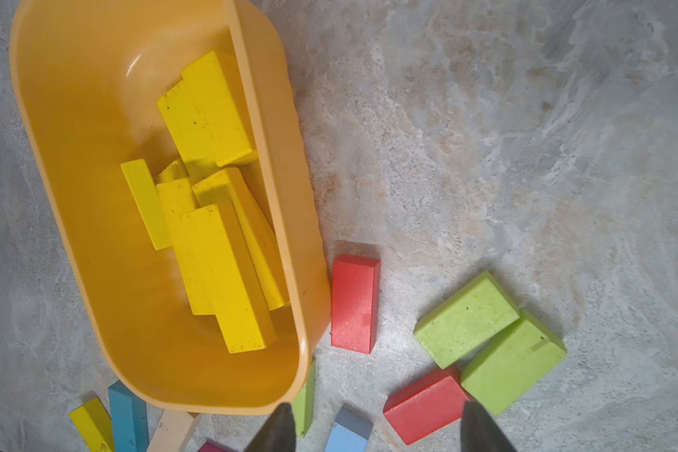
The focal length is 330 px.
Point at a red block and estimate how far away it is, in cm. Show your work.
Position in the image: (354, 269)
Endpoints: (352, 350), (357, 256)
Apparent size = √((357 - 352)² + (350 - 256)²) = 94 px
Physical size ≈ 6.3 cm
Distance = focal length · physical size / apparent size = 330 · 6.3 / 94 = 22.1 cm
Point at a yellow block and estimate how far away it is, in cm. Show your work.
Position in the image: (238, 302)
Endpoints: (205, 206), (254, 349)
Apparent size = √((254 - 205)² + (349 - 206)²) = 151 px
Physical size ≈ 9.0 cm
Distance = focal length · physical size / apparent size = 330 · 9.0 / 151 = 19.7 cm
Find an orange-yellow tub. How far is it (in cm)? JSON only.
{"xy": [139, 5], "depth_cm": 20.3}
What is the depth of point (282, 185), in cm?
17.6
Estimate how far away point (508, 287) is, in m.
0.208
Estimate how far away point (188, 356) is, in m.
0.255
